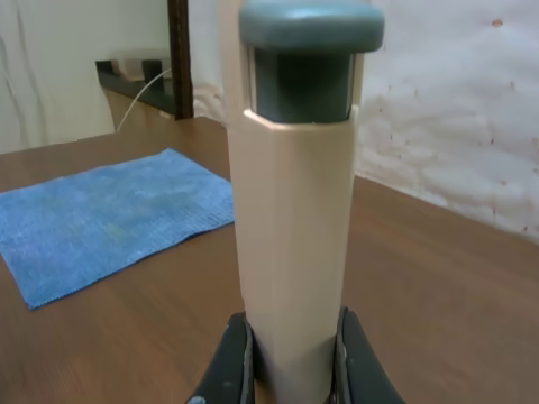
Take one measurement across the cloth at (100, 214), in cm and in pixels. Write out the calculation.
Real span ≈ 30.5 cm
Opposite edges: (3, 255), (207, 170)
Span in the image = √((207 - 3)² + (255 - 170)²) = 221 px
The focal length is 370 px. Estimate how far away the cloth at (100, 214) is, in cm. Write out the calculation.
Depth = focal length × real span / span in the image = 370 × 30.5 / 221 = 51.1 cm
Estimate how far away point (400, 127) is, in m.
0.562
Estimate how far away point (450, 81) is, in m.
0.490
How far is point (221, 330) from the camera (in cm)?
33.2
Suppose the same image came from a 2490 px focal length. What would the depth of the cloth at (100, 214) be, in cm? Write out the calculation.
Depth = focal length × real span / span in the image = 2490 × 30.5 / 221 = 343.6 cm
